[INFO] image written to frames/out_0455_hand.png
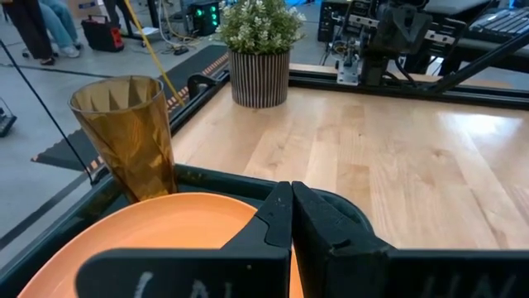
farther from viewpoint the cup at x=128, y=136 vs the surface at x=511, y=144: the surface at x=511, y=144
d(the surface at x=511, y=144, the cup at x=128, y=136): 60cm
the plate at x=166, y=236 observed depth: 30cm
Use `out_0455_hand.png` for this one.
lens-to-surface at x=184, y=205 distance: 32cm
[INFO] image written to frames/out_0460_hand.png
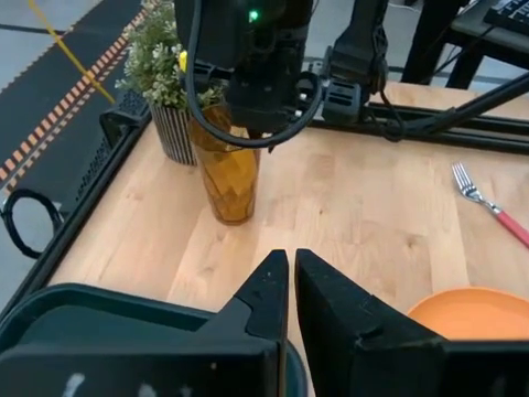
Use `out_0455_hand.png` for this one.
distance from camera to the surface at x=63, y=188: 155cm
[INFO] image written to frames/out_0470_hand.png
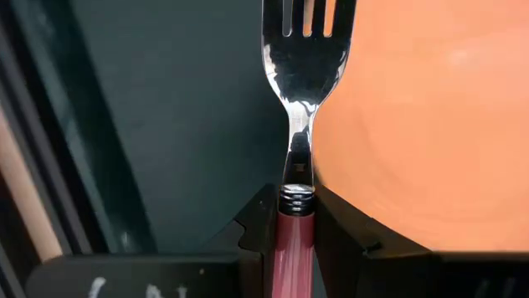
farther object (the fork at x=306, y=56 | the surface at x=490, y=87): the surface at x=490, y=87
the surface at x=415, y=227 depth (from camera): 17cm
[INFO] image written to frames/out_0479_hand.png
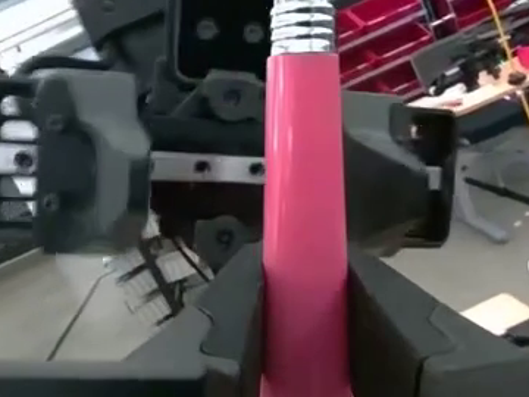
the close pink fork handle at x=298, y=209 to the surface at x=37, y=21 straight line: 502cm
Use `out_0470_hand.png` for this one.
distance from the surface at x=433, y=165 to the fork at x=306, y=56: 14cm
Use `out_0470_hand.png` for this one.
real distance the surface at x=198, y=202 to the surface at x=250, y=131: 6cm
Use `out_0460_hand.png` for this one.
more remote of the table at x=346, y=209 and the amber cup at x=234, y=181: the table
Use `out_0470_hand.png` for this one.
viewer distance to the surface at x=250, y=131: 18cm
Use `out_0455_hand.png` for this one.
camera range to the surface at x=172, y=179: 34cm
